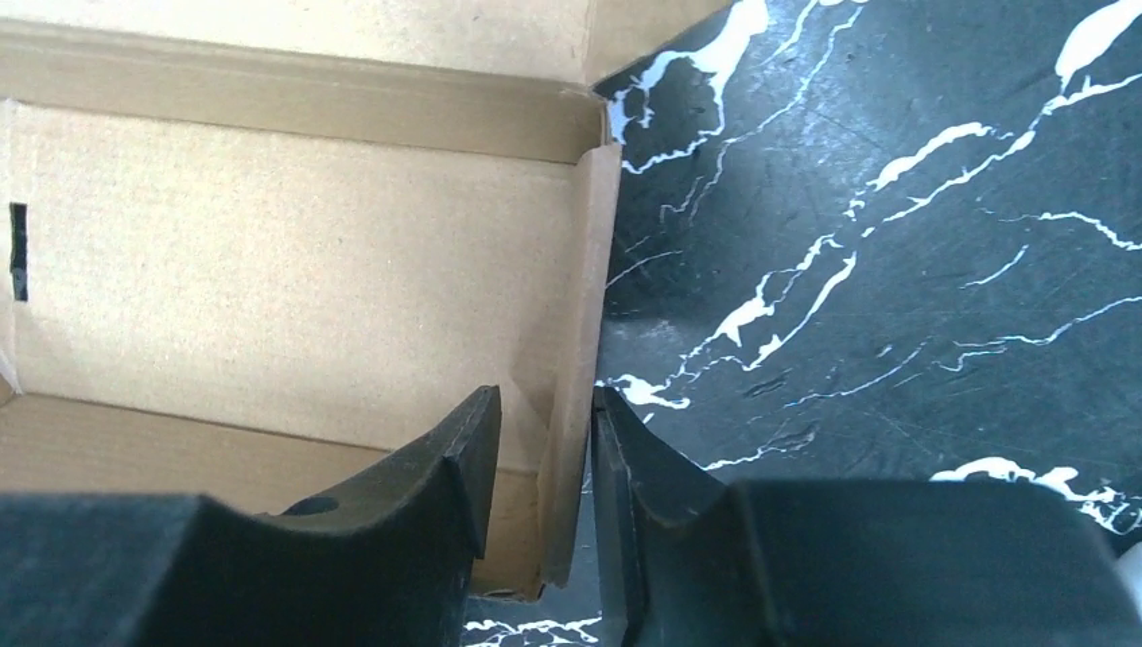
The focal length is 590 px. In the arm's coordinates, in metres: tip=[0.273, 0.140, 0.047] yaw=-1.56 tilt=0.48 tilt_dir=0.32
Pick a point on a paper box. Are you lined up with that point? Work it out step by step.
Paper box: pixel (311, 175)
Where the gripper would land: (555, 359)
Offset right in the image ≈ -0.067 m
Offset up in the image ≈ 0.051 m
Image right, in the arm's axes = (cos(yaw), sin(yaw)) = (cos(-1.56), sin(-1.56)) = (0.011, -1.000)
Image up, in the arm's axes = (-sin(yaw), cos(yaw)) = (1.000, 0.011)
Move = offset right × image right + offset up × image up = -0.067 × (0.011, -1.000) + 0.051 × (1.000, 0.011) = (0.050, 0.068) m
New position = tip + move = (0.273, 0.140) + (0.050, 0.068) = (0.323, 0.208) m
Length of the move = √(0.050² + 0.068²) = 0.084 m
Lined up (within 0.02 m)? 0.084 ≥ 0.02, so no
